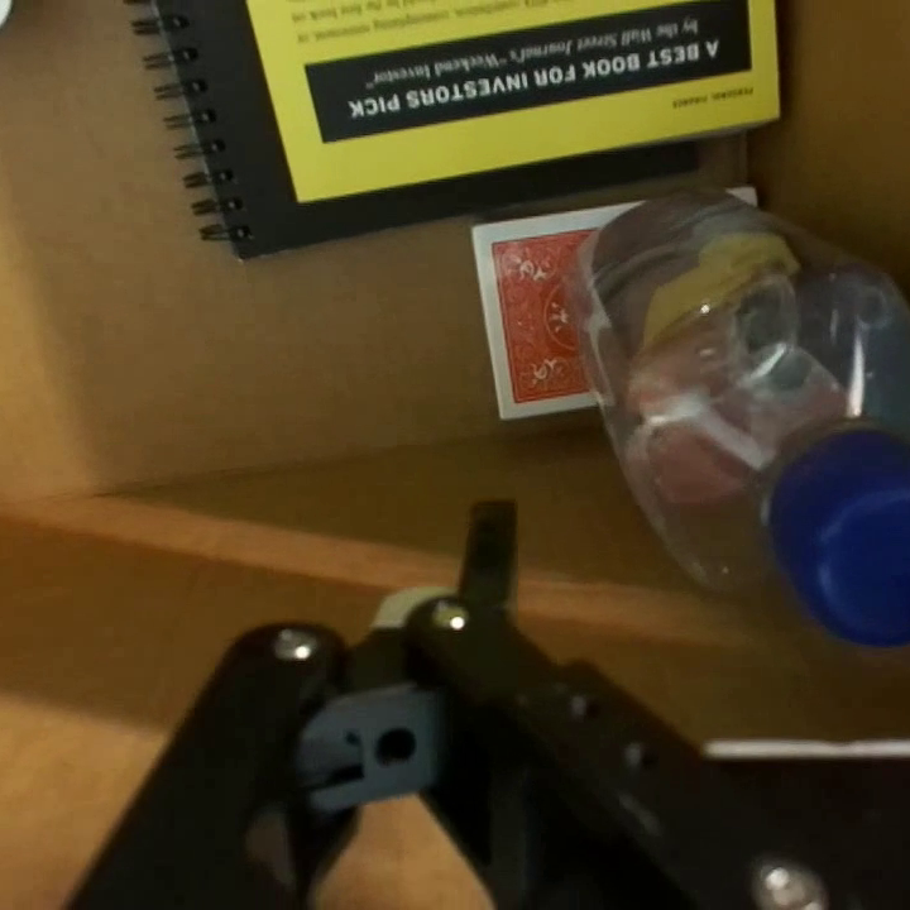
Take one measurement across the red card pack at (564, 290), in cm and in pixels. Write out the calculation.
Real size ~ 6.5 cm
Edges: (553, 213), (582, 408)
Size in the image = sqrt((582 - 553)**2 + (408 - 213)**2) = 197 px
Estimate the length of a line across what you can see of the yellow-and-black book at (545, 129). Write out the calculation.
Real size ~ 16.9 cm
Edges: (175, 129), (747, 129)
Size in the image = 747 - 175 = 572 px
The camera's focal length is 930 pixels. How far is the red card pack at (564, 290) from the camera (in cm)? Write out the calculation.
Distance from the camera = focal length * real size / size in the image = 930 * 6.5 / 197 = 30.7 cm
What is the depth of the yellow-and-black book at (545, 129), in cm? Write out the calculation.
Distance from the camera = focal length * real size / size in the image = 930 * 16.9 / 572 = 27.5 cm
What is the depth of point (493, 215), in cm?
28.8
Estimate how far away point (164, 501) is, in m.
0.307
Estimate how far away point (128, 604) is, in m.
0.244
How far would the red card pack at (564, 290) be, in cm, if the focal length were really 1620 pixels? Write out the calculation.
Distance from the camera = focal length * real size / size in the image = 1620 * 6.5 / 197 = 53.5 cm
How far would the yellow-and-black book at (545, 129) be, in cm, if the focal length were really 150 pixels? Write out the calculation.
Distance from the camera = focal length * real size / size in the image = 150 * 16.9 / 572 = 4.4 cm
